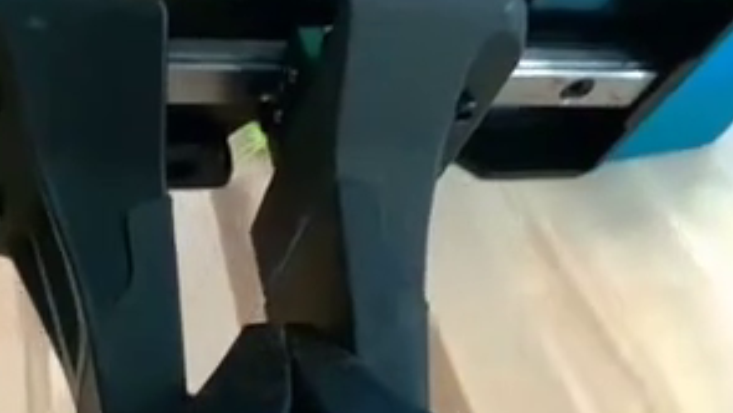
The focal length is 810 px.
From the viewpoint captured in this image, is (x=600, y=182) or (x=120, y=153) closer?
(x=120, y=153)

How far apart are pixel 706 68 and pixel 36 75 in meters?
0.386

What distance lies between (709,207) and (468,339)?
0.510 ft

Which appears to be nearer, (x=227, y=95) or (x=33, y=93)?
(x=33, y=93)

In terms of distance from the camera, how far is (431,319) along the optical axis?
38.3 cm

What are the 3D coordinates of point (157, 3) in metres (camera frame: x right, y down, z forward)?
(-0.027, -0.026, 0.102)

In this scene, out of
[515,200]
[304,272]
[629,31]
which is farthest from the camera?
[515,200]

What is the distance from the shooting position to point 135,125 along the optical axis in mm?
100

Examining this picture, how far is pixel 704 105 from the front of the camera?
0.443 metres

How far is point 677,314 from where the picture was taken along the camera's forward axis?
0.398 metres

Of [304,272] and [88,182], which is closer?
[88,182]

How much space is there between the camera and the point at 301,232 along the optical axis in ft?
0.395

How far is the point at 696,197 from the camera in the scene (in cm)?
44.9

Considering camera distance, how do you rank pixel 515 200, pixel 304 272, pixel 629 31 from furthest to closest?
pixel 515 200
pixel 629 31
pixel 304 272

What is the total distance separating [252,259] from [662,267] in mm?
197

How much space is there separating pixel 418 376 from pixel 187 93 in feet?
0.198

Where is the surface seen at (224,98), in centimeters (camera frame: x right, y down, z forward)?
(-2.4, -1.8, 13.4)

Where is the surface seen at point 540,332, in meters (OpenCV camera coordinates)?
(0.076, 0.057, 0.384)

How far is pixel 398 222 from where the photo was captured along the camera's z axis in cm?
11.0

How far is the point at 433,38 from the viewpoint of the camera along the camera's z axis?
0.116 meters

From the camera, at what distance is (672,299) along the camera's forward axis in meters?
0.404

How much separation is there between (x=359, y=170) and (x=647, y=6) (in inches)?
2.83
